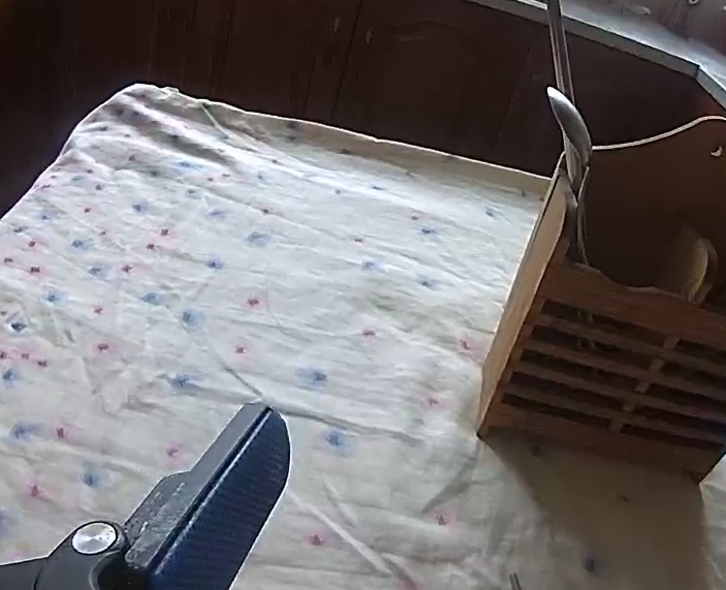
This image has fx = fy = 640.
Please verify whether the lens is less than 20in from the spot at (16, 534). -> Yes.
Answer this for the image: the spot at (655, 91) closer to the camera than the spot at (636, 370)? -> No.
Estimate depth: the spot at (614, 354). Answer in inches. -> 11.3in.
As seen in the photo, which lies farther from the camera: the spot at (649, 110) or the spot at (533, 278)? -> The spot at (649, 110).
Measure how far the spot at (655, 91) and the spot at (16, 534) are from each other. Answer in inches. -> 52.3in.
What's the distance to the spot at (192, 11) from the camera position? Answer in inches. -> 48.5in.
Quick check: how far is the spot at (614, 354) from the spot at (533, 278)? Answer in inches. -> 2.2in.
